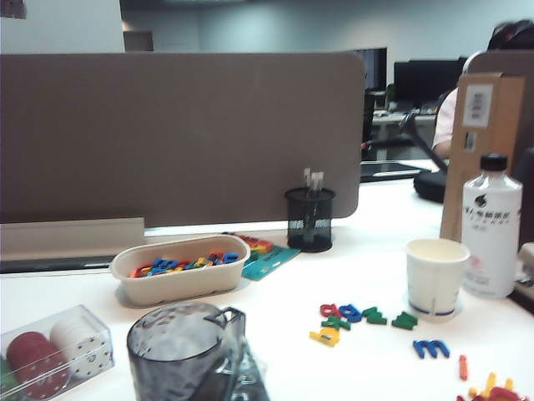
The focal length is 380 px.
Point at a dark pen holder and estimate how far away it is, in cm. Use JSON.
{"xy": [309, 206], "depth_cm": 64.6}
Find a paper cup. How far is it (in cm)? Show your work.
Location: (436, 262)
Edge pixels: (438, 239), (438, 316)
Size in the image = 316 - 239 = 77 px
True size ≈ 9.5 cm
Depth = focal length * true size / size in the image = 380 * 9.5 / 77 = 46.9 cm
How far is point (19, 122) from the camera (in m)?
0.662
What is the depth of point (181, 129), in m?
0.692
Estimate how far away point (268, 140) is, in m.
0.712
